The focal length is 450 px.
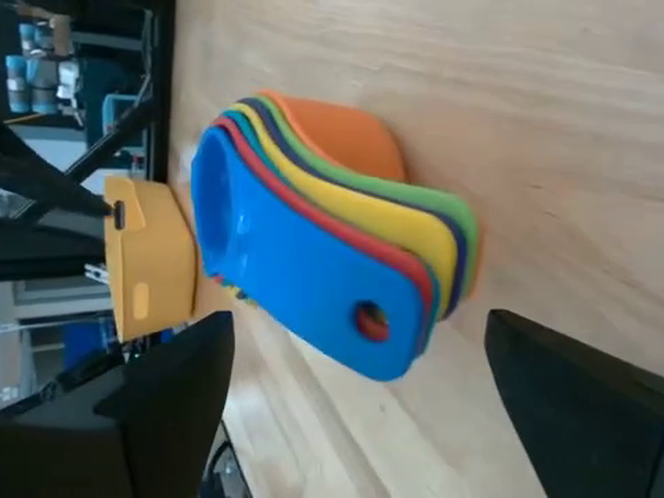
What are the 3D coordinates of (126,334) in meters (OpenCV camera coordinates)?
(-0.221, 0.091, 0.471)

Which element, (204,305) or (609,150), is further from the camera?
(204,305)

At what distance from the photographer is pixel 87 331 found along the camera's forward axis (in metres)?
3.91

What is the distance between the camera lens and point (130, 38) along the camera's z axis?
7.631ft

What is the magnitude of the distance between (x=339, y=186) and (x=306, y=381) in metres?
0.18

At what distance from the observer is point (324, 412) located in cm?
25.4

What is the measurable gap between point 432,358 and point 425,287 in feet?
0.28

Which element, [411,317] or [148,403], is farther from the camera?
[411,317]

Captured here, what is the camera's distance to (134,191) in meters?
0.53

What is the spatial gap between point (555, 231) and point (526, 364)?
5.3cm

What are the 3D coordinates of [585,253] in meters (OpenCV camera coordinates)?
(0.067, 0.001, 0.121)

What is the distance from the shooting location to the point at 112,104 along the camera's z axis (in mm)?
2243

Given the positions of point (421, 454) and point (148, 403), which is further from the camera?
point (421, 454)

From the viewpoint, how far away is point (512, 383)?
95 mm

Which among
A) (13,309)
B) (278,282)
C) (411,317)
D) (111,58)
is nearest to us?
(411,317)

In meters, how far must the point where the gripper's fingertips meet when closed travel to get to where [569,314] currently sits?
0.06

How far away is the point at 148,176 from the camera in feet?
2.01

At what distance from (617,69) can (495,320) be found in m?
0.07

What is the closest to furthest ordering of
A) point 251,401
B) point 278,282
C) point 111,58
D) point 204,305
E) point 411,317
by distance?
point 411,317 → point 278,282 → point 251,401 → point 204,305 → point 111,58

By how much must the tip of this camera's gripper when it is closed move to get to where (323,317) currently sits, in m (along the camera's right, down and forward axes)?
(-0.008, -0.002, 0.004)

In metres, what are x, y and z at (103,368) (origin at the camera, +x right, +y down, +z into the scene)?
(-0.383, 0.200, 0.730)

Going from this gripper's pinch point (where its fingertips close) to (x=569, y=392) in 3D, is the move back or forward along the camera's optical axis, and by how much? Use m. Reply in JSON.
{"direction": "back", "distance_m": 0.032}

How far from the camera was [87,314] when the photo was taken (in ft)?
13.28

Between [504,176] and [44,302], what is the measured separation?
4764 millimetres

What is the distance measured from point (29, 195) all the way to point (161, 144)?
0.45m

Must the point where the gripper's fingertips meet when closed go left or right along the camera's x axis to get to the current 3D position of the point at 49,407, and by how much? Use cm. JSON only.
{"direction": "left", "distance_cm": 4.5}

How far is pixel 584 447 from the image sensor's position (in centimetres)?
7.4
